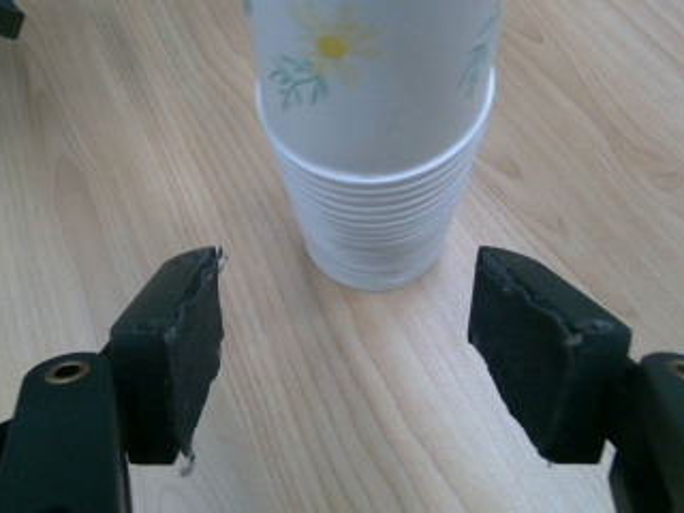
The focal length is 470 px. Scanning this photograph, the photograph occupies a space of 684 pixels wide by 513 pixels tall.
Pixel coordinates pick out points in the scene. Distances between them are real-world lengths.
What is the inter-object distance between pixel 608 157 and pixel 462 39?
0.183 meters

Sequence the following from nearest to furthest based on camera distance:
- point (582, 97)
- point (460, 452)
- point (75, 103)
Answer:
point (460, 452), point (582, 97), point (75, 103)

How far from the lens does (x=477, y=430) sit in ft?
0.671

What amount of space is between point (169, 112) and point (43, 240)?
106 mm

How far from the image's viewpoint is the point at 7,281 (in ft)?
0.813

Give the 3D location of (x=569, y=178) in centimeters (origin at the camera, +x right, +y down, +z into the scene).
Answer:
(11.5, -4.0, 24.4)

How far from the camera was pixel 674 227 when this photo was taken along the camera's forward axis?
231 millimetres

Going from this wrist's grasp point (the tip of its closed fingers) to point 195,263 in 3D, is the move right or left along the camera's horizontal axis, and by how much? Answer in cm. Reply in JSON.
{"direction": "left", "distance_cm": 2.9}

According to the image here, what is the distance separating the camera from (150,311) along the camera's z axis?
0.071 metres

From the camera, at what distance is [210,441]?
0.689ft

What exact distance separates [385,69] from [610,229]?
0.596 ft

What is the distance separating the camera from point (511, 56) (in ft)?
0.900

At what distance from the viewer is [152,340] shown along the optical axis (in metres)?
0.065

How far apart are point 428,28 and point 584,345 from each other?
0.064 m

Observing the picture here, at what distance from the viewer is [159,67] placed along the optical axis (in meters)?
0.295

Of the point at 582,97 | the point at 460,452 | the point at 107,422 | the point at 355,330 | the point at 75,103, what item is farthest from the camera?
the point at 75,103

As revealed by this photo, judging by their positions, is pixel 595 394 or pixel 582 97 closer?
pixel 595 394

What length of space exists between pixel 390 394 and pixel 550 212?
0.394 ft

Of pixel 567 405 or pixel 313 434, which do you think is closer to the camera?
pixel 567 405

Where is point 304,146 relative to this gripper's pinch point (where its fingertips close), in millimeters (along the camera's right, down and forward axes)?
(-11, -37, 17)

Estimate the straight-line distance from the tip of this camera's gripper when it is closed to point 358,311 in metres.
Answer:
0.117

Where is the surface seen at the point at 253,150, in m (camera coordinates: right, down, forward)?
(-0.051, -0.061, 0.265)

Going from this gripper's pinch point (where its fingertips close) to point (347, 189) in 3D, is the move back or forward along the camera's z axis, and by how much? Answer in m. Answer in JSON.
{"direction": "forward", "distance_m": 0.025}

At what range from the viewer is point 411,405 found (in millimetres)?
210

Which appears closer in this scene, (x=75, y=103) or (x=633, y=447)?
(x=633, y=447)

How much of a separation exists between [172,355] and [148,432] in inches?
0.51

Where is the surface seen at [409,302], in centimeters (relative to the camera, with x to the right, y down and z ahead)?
(3.2, 2.2, 22.7)
